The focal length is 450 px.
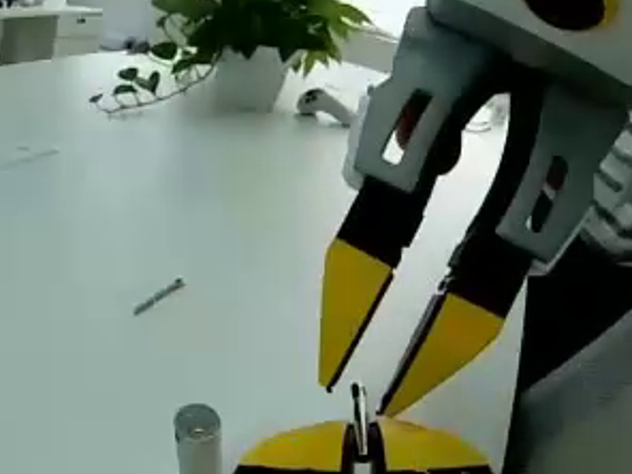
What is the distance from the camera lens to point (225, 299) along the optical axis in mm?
341

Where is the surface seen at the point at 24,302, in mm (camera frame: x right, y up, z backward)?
(-216, -49, -280)

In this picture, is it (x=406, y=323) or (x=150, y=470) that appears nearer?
(x=150, y=470)

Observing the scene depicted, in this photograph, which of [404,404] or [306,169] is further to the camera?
[306,169]

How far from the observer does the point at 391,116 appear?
0.460ft

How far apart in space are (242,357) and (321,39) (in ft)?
2.22

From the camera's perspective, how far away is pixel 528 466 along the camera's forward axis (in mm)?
253

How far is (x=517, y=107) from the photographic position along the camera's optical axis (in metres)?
0.14

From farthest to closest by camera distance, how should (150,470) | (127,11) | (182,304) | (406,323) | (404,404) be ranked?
(127,11), (406,323), (182,304), (150,470), (404,404)

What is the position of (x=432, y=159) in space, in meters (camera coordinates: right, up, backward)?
(0.038, 0.025, -0.142)

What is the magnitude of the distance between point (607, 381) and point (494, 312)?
190 millimetres

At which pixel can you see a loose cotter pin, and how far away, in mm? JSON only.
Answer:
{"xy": [156, 295], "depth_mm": 324}

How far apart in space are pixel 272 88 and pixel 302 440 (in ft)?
2.63

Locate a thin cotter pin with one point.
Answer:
(359,411)

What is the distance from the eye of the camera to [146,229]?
402mm

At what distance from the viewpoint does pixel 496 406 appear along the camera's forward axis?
11.29 inches

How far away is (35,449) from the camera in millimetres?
188

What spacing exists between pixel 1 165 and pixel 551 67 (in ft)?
1.84

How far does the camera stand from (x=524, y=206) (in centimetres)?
13.0
